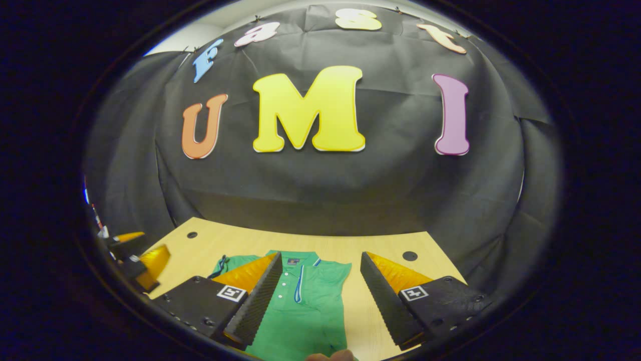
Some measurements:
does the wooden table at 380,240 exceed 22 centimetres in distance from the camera yes
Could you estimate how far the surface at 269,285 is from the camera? about 9.7 centimetres
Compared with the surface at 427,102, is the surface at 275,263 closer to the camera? yes
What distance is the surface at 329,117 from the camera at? about 41.6 centimetres
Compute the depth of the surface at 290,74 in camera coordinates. about 39.8 centimetres
